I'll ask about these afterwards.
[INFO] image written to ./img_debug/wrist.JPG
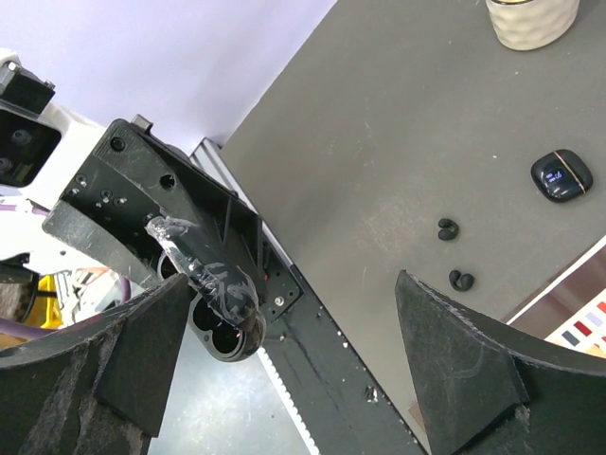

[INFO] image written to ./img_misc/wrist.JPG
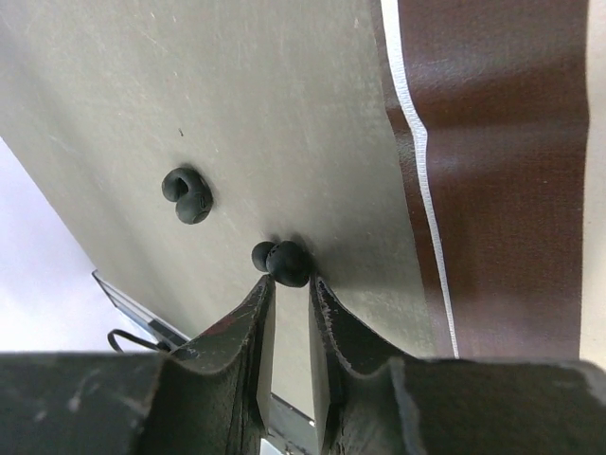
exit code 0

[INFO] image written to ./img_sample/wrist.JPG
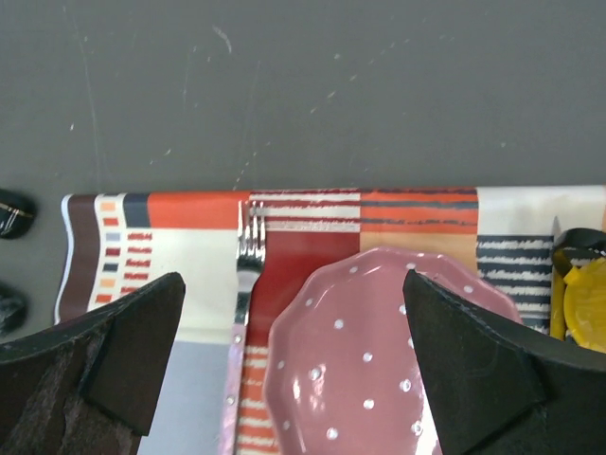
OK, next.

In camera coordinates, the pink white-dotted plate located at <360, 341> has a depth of twenty-eight centimetres.
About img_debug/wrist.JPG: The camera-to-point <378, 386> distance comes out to forty-five centimetres.
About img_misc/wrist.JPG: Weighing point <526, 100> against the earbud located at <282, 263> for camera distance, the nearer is point <526, 100>.
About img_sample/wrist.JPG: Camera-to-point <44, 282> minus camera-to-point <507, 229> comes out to five centimetres.
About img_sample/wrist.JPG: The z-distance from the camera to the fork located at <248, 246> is thirty-two centimetres.
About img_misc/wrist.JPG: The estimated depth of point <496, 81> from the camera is seven centimetres.
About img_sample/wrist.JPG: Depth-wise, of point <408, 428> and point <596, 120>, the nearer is point <408, 428>.
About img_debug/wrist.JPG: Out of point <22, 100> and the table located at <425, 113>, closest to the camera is point <22, 100>.
